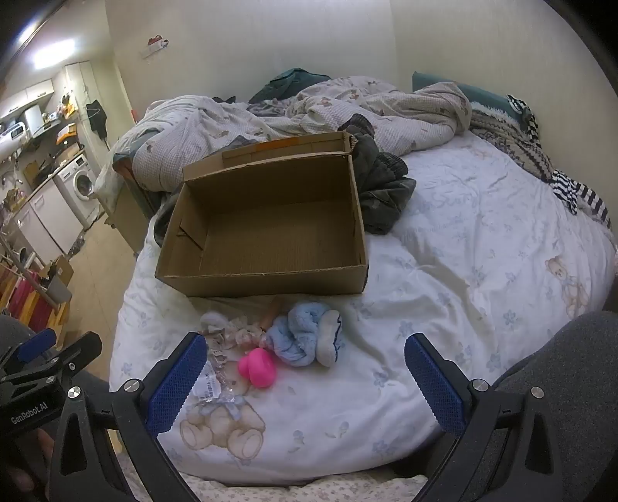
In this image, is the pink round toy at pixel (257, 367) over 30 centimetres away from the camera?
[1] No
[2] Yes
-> 1
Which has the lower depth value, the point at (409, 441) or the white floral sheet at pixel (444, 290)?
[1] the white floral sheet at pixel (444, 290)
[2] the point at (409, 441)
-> 2
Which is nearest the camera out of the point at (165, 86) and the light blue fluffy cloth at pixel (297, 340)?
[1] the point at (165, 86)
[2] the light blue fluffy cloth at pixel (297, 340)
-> 2
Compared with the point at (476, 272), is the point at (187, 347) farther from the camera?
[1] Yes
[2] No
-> 2
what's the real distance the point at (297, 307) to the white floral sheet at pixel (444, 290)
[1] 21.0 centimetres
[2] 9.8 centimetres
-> 1
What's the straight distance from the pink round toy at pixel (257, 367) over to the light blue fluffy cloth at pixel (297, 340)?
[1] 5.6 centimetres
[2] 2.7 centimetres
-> 1
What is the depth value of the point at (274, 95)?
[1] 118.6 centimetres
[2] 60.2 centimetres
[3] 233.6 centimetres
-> 1
